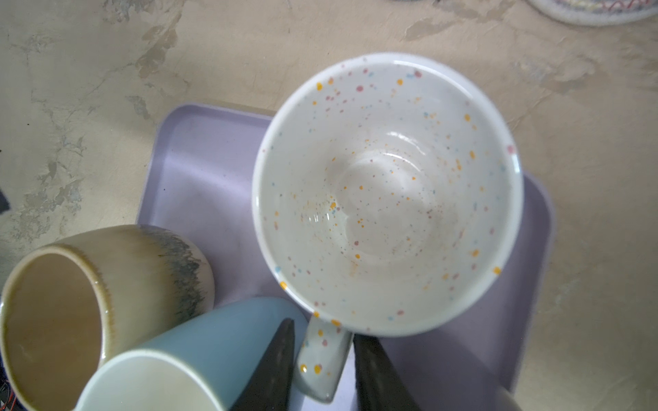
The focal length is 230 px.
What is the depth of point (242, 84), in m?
0.21
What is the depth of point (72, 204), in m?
0.26
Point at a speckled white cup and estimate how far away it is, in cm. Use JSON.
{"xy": [387, 193], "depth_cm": 13.0}
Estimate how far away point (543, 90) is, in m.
0.15
